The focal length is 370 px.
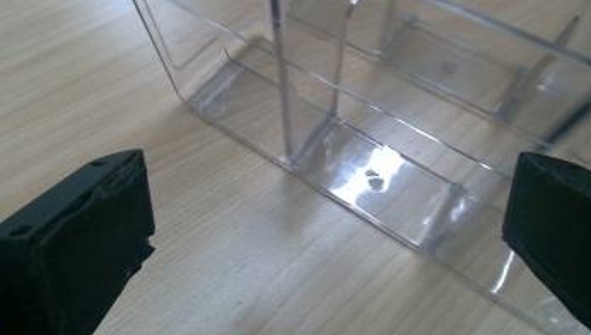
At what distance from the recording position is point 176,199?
0.19m

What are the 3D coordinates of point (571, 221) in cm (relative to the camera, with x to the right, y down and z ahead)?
(5.5, 1.1, 7.2)

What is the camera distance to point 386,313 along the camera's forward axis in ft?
0.53

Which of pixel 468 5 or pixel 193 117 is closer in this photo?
pixel 193 117

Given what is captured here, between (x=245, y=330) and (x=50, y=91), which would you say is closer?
(x=245, y=330)

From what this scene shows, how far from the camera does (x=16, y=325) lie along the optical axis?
6.3 centimetres

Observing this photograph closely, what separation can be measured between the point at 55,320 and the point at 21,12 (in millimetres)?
279

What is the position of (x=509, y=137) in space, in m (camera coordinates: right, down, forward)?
(0.121, -0.017, 0.205)

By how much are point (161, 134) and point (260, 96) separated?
0.06m

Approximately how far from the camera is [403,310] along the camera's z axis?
16.2cm

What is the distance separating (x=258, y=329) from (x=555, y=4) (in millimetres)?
294

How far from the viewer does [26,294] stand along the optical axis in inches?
2.41

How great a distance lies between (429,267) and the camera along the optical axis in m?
0.17

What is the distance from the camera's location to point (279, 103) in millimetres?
218

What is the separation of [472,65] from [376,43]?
0.06m

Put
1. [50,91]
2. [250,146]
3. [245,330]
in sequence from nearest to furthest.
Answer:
[245,330], [250,146], [50,91]

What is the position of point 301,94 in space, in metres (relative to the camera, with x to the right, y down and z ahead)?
(0.004, -0.043, 0.222)

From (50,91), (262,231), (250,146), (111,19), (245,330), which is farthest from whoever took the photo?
(111,19)

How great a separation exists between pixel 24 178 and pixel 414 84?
0.22 m

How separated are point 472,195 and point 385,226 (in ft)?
0.16

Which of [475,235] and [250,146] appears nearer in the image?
[475,235]

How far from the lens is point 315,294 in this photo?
0.544 ft

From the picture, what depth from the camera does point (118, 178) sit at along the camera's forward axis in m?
0.08
